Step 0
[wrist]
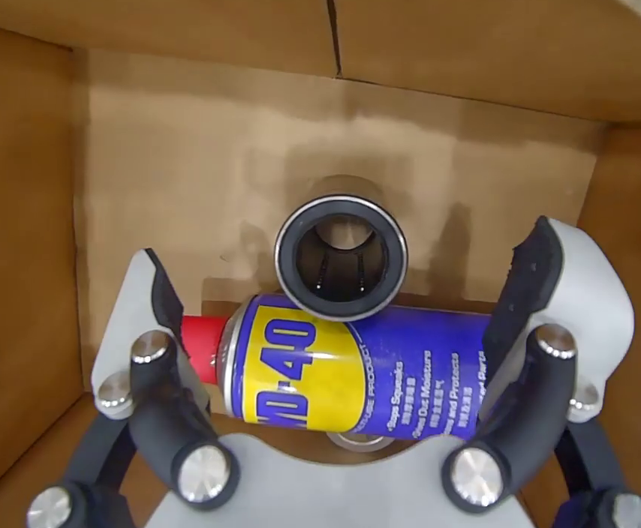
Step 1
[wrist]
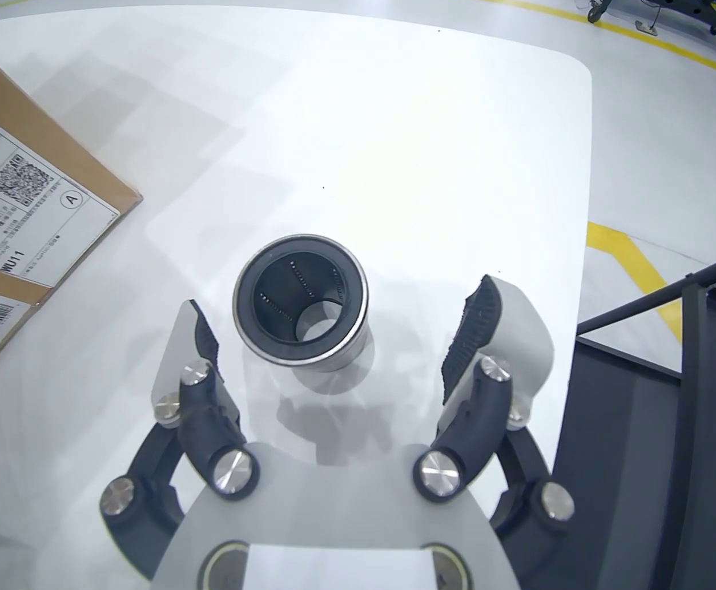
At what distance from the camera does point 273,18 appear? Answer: 27.0 cm
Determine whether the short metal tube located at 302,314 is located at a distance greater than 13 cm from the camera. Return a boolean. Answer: True
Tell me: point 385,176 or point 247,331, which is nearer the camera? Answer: Point 247,331
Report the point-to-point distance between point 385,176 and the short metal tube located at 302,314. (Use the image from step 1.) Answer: 11.7 cm
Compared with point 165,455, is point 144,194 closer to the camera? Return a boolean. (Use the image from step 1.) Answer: False
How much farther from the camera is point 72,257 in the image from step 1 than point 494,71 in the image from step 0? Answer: 6.7 cm
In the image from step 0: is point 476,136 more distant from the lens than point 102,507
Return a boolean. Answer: True
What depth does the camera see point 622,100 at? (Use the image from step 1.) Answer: 104.0 cm
